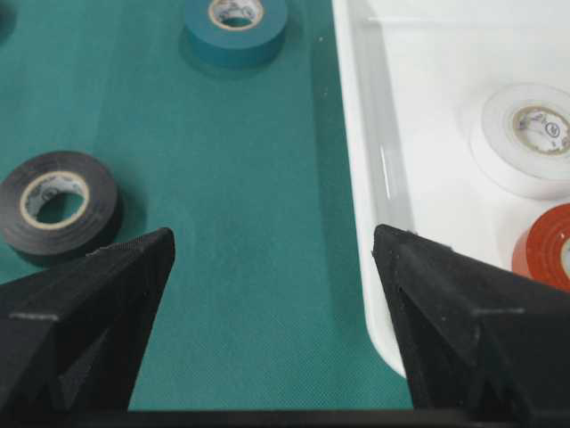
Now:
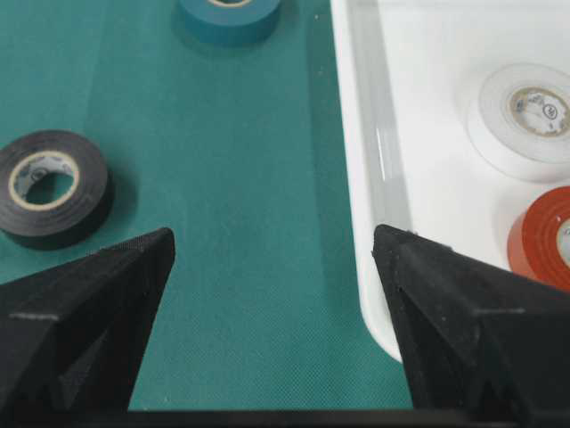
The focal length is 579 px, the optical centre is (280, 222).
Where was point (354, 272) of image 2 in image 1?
[360, 289]
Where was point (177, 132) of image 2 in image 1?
[185, 152]
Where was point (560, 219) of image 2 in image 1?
[564, 236]
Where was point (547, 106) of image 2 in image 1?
[549, 125]
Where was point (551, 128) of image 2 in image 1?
[554, 146]
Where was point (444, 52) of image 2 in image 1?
[447, 72]
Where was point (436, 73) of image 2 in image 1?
[439, 93]
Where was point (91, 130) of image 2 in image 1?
[100, 151]
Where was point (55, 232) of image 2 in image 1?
[65, 250]
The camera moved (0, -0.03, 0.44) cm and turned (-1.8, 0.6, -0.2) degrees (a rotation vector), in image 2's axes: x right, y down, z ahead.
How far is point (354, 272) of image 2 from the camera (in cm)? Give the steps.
Match in image 1: (360, 289)
Lens distortion: small
Without the rotation = (360, 289) rotated by (1.8, -0.6, 0.2) degrees = (353, 271)
Disparity in x = 353 - 354 = -1 px, too small to triangulate
Depth: about 30.6 cm
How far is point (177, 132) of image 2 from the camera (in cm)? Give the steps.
Match in image 1: (185, 152)
Lens distortion: small
Without the rotation = (185, 152) rotated by (1.8, -0.6, 0.2) degrees = (179, 133)
Disparity in x = 179 - 177 = 2 px, too small to triangulate
Depth: about 34.4 cm
